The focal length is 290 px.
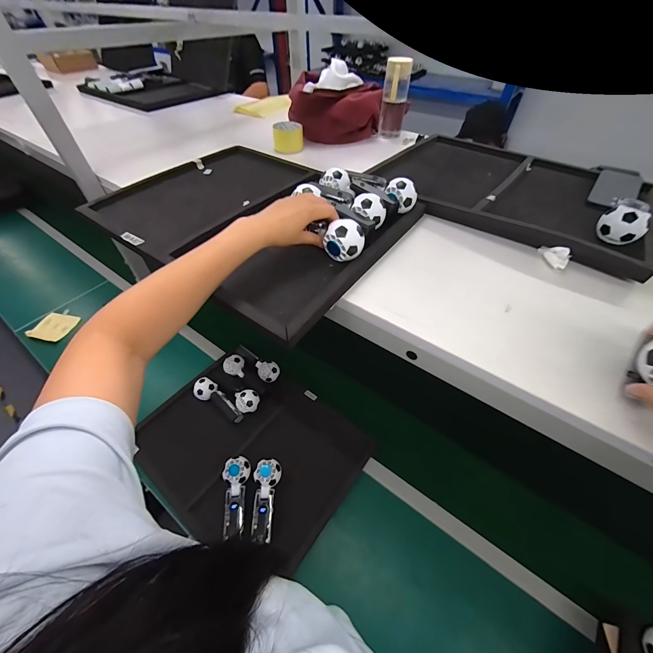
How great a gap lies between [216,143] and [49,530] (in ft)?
3.855

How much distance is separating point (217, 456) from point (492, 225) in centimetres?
84.4

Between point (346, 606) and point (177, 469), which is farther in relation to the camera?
point (177, 469)

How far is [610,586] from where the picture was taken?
0.539 m

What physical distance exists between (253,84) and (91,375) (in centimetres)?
222.5

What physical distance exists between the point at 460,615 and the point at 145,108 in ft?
6.201

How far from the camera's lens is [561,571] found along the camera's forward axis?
60.0cm

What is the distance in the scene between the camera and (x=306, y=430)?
0.835 meters

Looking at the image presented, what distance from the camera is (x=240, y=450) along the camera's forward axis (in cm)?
78.6

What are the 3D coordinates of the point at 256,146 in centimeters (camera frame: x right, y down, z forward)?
(-24.8, -63.6, 102.3)

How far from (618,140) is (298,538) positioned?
6.816ft

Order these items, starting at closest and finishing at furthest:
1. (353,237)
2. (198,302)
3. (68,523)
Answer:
1. (68,523)
2. (198,302)
3. (353,237)

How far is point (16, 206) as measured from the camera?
172.9cm

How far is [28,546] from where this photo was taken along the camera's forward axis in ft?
0.464

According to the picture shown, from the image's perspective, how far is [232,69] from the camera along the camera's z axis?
1.649m

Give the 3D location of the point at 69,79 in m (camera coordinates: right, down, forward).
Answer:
(-1.520, -1.462, 1.721)

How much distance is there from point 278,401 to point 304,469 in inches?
8.02

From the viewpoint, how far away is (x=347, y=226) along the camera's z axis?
17.38 inches

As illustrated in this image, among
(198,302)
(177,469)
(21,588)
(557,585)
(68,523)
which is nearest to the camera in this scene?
(21,588)

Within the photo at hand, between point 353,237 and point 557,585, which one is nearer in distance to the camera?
point 353,237

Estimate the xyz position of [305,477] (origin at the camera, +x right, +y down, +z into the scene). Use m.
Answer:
(-0.054, 0.396, 0.764)

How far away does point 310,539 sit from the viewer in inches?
26.48

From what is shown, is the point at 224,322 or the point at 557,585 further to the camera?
the point at 224,322
